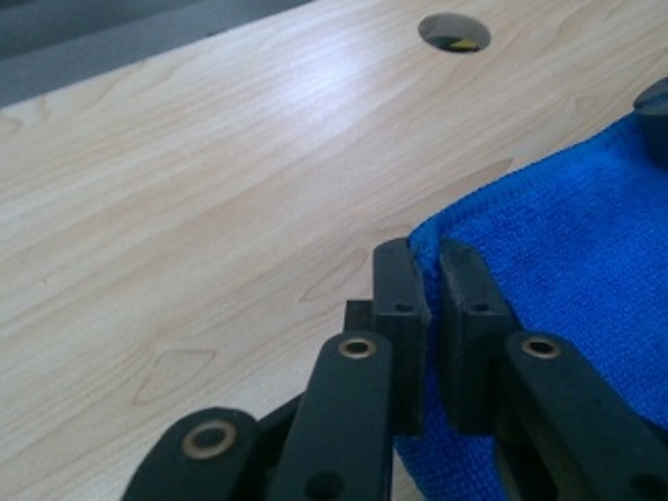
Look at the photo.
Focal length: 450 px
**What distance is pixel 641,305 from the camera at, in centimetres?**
About 11.9 centimetres.

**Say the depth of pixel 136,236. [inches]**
About 8.1 inches.

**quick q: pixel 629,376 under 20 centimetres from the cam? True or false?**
True.

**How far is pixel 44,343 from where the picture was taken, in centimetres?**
About 17.8 centimetres.

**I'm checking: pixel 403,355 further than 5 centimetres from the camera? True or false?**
True.

